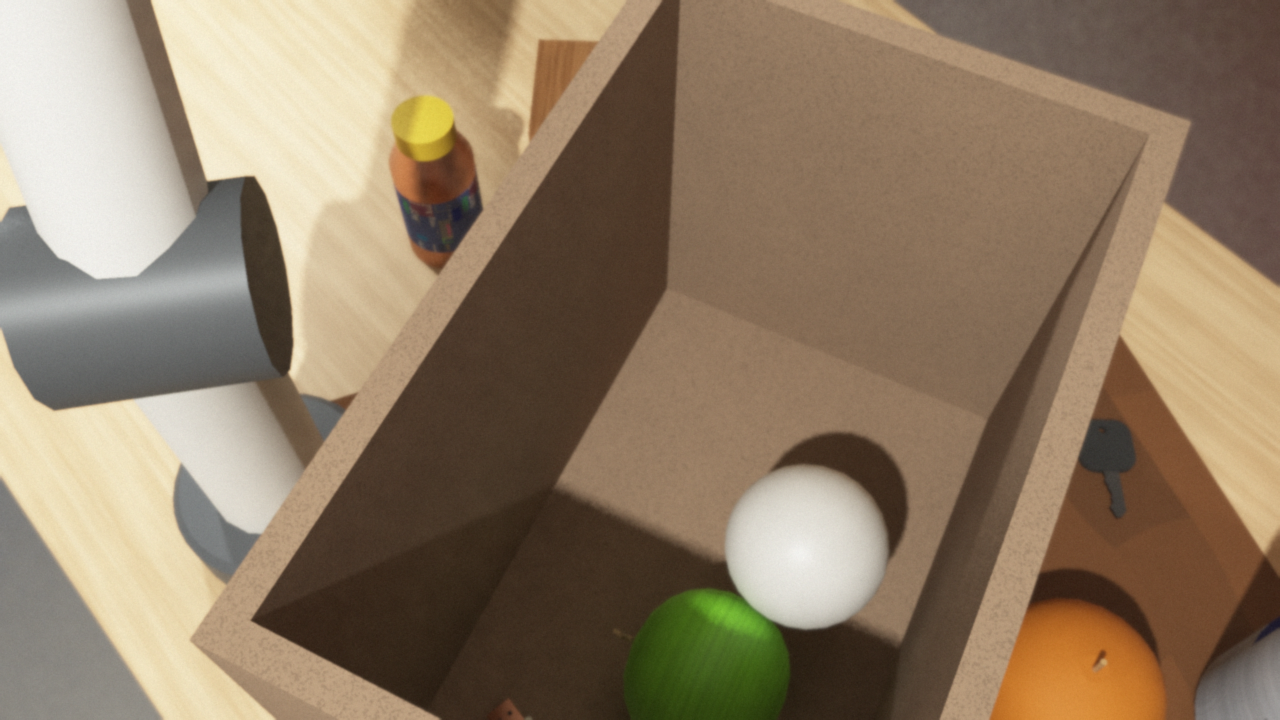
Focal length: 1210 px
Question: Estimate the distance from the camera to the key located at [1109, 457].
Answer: 23.3 in

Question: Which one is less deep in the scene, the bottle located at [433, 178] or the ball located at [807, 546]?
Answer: the ball

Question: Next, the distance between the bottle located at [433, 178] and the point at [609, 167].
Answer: 6.1 in

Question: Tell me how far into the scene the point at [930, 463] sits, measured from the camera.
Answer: 23.2 in

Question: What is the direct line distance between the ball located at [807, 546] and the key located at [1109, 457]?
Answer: 8.3 in

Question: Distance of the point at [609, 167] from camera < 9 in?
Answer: no

